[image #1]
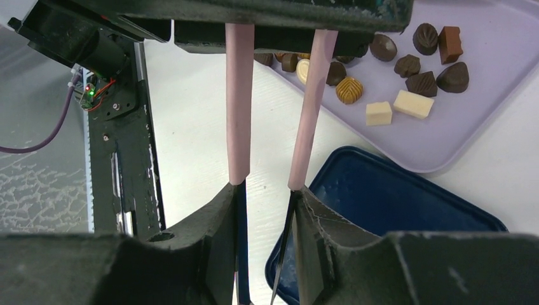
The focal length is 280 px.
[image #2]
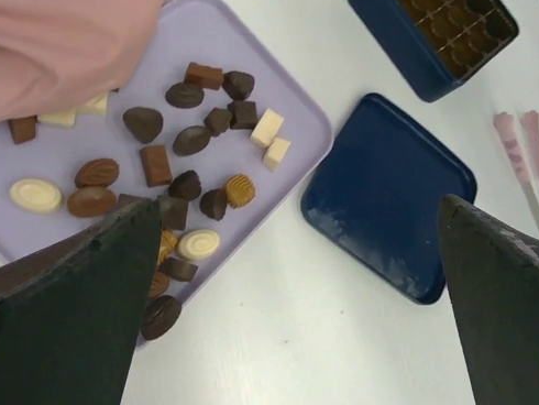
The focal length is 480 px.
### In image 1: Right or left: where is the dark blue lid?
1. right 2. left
1

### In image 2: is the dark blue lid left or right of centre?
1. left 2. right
2

